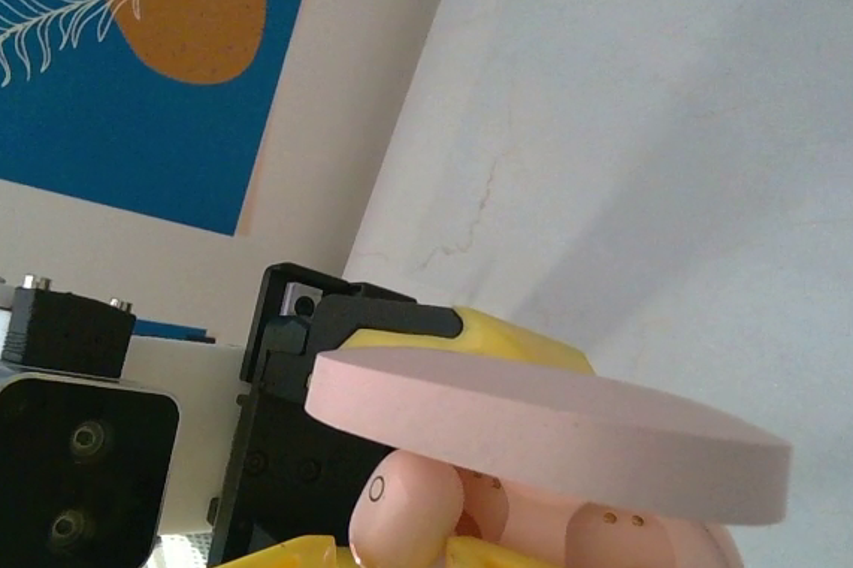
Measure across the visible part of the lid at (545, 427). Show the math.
True size: about 5.7 cm
Endpoints: (311, 376), (788, 481)
Size in the image = sqrt((788 - 311)^2 + (481 - 376)^2) = 488 px
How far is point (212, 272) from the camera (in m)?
0.705
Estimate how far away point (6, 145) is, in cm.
55.7
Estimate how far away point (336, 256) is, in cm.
77.2
